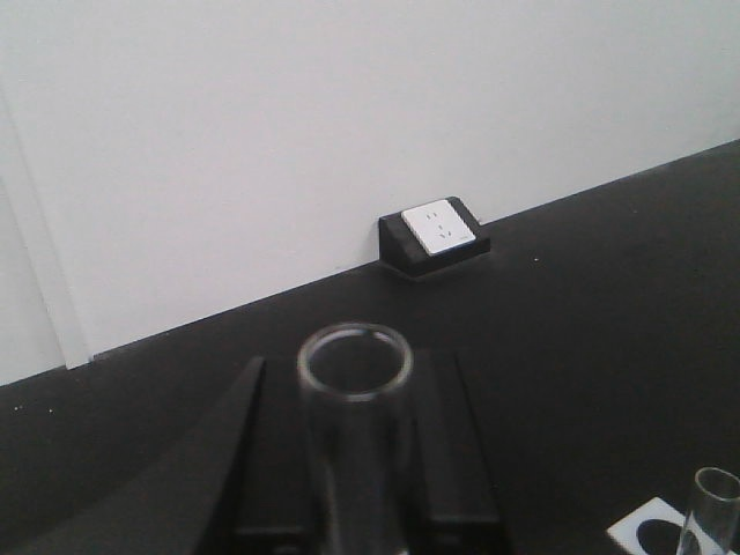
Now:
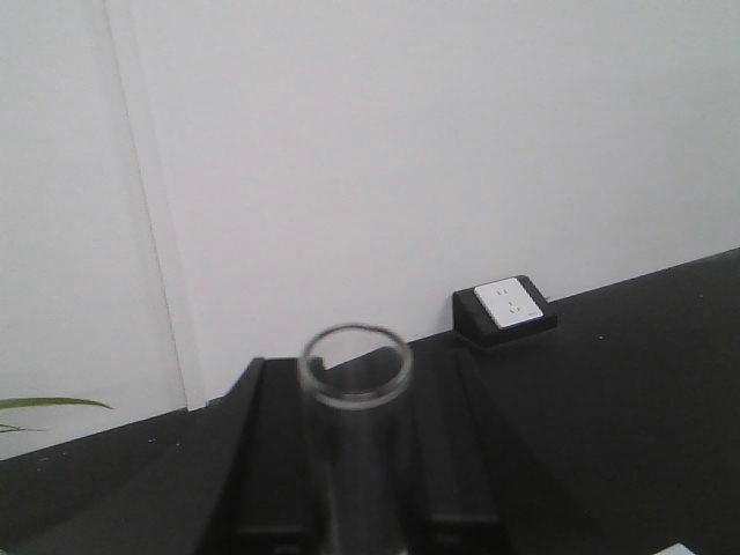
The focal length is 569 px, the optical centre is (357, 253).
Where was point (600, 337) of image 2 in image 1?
[535, 259]
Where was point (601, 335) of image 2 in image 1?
[536, 258]
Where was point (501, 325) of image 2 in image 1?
[431, 251]
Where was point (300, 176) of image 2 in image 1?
[186, 79]
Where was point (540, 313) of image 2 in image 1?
[472, 237]
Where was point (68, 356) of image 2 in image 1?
out of view
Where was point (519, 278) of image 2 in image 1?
[450, 199]
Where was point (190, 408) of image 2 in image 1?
[69, 366]
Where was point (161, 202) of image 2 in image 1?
[0, 112]
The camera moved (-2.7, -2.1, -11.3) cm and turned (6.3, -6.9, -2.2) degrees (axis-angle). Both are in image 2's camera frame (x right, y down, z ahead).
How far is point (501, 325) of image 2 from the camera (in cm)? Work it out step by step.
Same point in image 1: (431, 251)
Lens distortion: small
Without the rotation = (431, 251) rotated by (-6.3, 6.9, 2.2) degrees = (502, 319)
Disparity in y = 319 - 325 = -6 px, too small to triangulate
Estimated depth ≈ 91.1 cm
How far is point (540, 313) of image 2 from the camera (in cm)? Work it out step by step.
Same point in image 1: (472, 237)
Lens distortion: small
Without the rotation = (472, 237) rotated by (-6.3, 6.9, 2.2) degrees = (545, 306)
Disparity in y = 306 - 313 = -7 px, too small to triangulate
Estimated depth ≈ 94.0 cm
